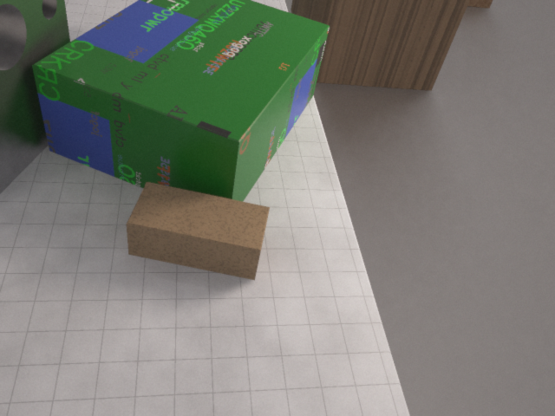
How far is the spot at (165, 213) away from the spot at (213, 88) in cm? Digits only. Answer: 9.5
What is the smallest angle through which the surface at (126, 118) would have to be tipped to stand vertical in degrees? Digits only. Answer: 0
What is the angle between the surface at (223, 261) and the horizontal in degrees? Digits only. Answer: 90
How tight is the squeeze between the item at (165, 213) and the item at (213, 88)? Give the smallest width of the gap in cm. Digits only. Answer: 0.6
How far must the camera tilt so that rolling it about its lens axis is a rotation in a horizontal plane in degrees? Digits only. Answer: 46
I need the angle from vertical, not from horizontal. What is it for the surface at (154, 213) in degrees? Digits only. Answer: 90
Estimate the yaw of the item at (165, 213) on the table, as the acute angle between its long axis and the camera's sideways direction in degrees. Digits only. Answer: 8
